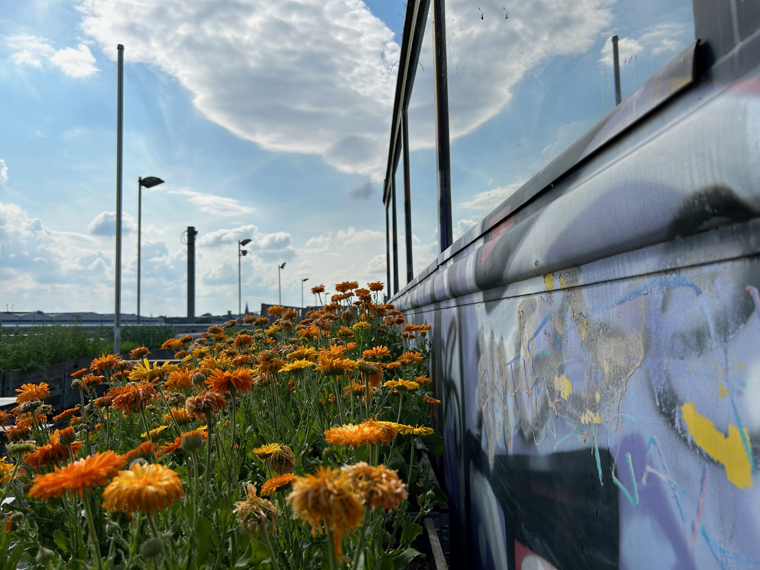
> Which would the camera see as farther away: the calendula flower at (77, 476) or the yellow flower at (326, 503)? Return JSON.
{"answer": "calendula flower"}
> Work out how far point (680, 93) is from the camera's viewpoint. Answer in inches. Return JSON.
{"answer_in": 12}
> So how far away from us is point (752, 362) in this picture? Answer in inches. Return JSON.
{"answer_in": 11}
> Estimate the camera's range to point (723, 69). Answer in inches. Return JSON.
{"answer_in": 11}
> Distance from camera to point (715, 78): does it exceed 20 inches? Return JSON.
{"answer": false}
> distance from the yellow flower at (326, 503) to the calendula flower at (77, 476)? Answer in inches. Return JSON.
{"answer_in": 8}
